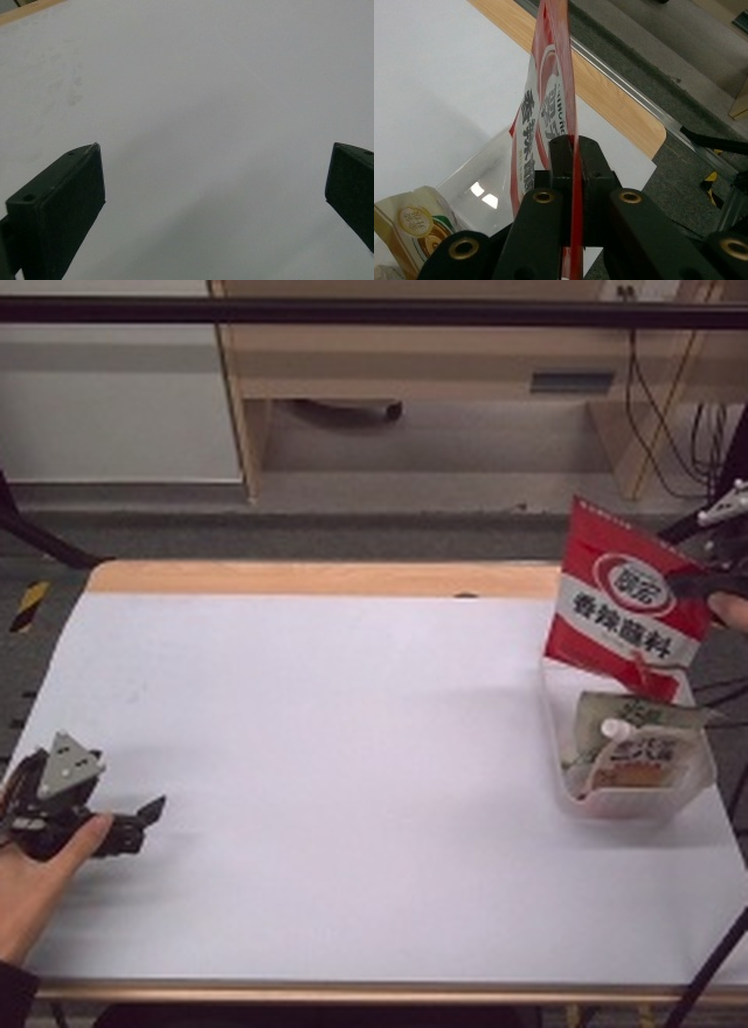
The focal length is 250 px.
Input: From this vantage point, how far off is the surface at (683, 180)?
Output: 1.19 m
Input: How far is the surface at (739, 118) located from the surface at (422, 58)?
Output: 1.49 m
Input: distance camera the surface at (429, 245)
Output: 0.15 m
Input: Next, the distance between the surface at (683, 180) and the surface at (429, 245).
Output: 1.23 m
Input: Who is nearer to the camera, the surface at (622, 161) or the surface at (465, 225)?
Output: The surface at (465, 225)
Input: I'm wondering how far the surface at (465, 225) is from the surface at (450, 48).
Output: 0.27 m
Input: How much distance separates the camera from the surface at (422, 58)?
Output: 0.36 m
